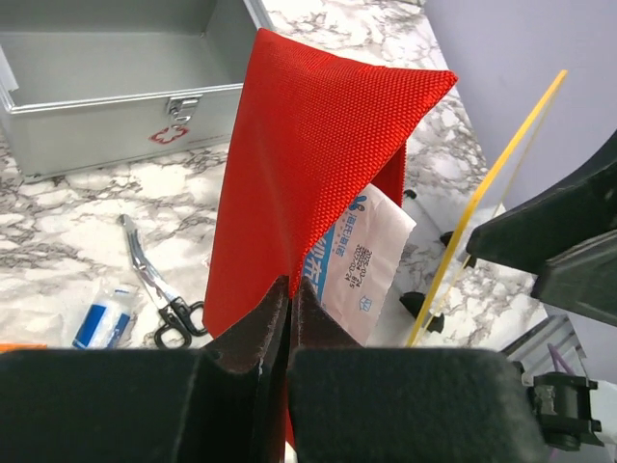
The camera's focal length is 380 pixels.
Estimate how far from the lens the spot at (x=166, y=221) is. Give it in meters. Answer in a sentence.
Answer: The distance between the lens and the spot at (x=166, y=221) is 0.398 m.
The spot at (x=120, y=254) vs the spot at (x=341, y=184): is the first one nearer the camera?
Answer: no
Depth of the spot at (x=58, y=73) from the viewer (meters)? Answer in a sentence.
Answer: The photo places the spot at (x=58, y=73) at a depth of 0.379 m.
What depth does the camera see the spot at (x=12, y=265) at (meters)? Tell me briefly.
Answer: The camera depth at the spot at (x=12, y=265) is 0.317 m.
Compute the depth of the spot at (x=508, y=260) in camera coordinates. Give it in meters. Answer in a sentence.
Answer: The distance between the camera and the spot at (x=508, y=260) comes out to 0.178 m.
Guess how far the spot at (x=602, y=224) is from the lens. Give it in meters. Answer in a sentence.
Answer: The photo places the spot at (x=602, y=224) at a depth of 0.178 m.
